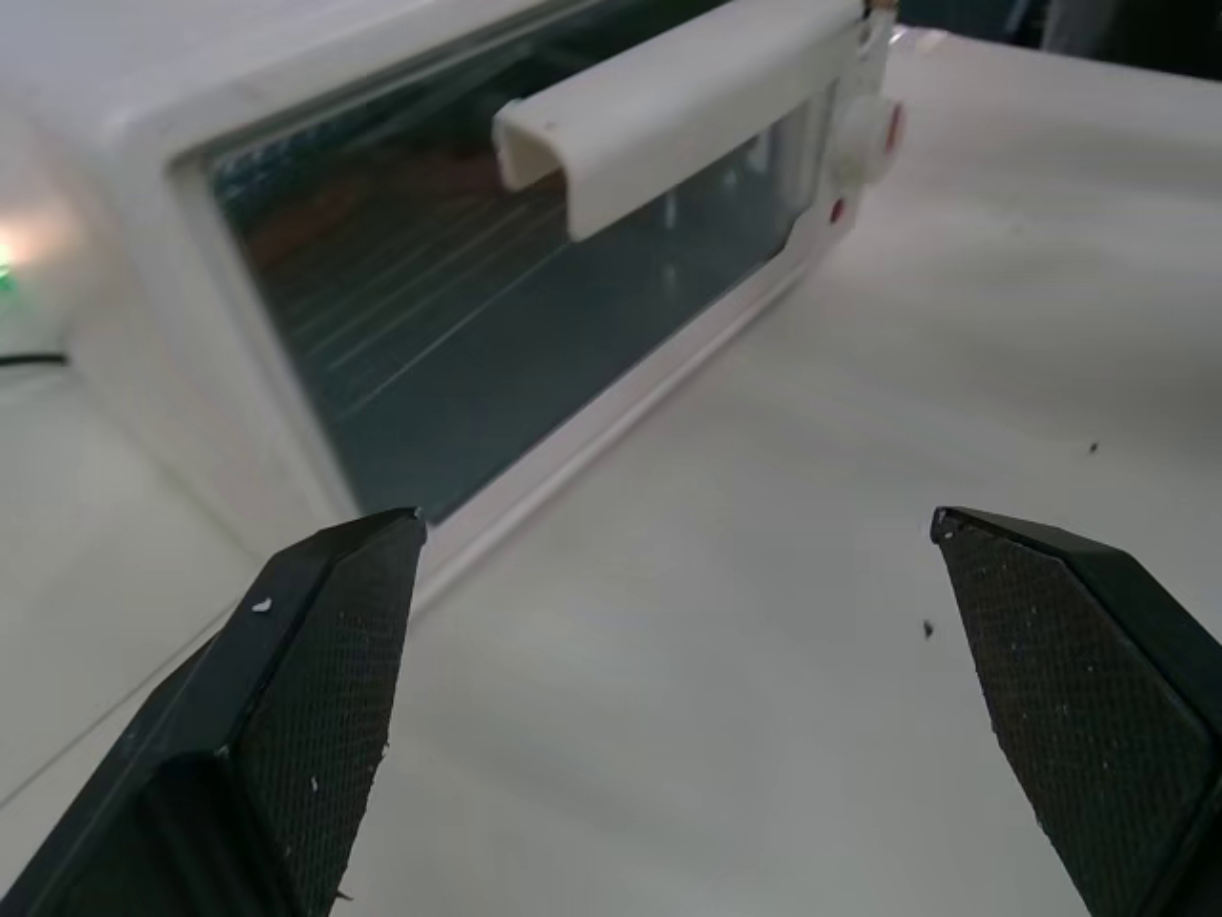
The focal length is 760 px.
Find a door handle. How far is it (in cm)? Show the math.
Position in the image: (669, 115)
Edges: (657, 37), (713, 161)
Span in pixels = √((713 - 657)² + (161 - 37)²) = 136 px
Real span ≈ 3.3 cm
Depth = focal length × real span / span in pixels = 760 × 3.3 / 136 = 18.4 cm
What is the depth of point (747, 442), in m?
0.315
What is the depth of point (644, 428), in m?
0.322
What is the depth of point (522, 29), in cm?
17.2
